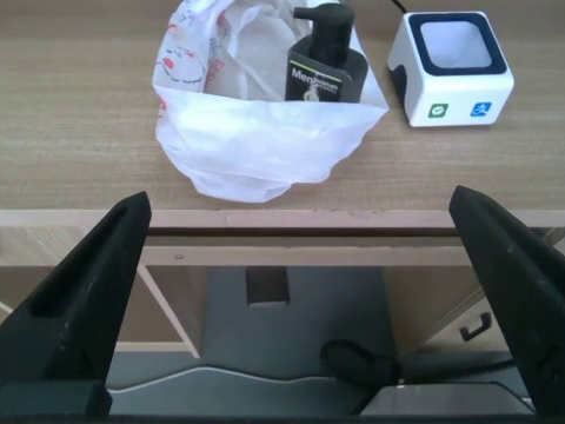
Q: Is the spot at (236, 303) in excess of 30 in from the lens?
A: yes
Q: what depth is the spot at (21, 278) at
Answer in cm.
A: Its depth is about 61.5 cm.
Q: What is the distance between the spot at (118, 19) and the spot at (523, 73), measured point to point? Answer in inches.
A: 20.7 in or so.
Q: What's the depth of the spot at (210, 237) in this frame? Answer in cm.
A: Roughly 45.4 cm from the viewpoint.
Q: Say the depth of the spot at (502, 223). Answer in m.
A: Estimated at 0.110 m.
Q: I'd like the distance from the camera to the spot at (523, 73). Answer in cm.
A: About 49.1 cm.
